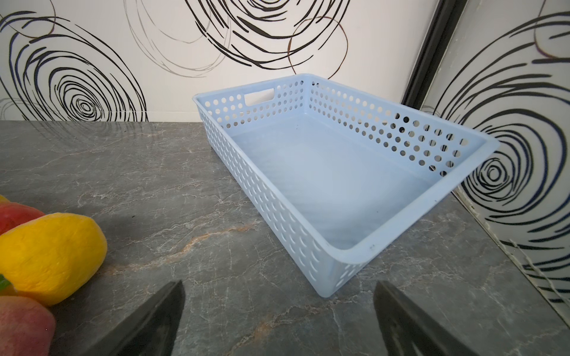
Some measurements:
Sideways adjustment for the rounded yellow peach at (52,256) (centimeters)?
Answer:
Left: 17.2 cm.
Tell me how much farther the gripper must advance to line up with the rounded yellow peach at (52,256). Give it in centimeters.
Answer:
4.5 cm.
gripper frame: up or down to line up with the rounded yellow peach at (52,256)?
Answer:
Down.
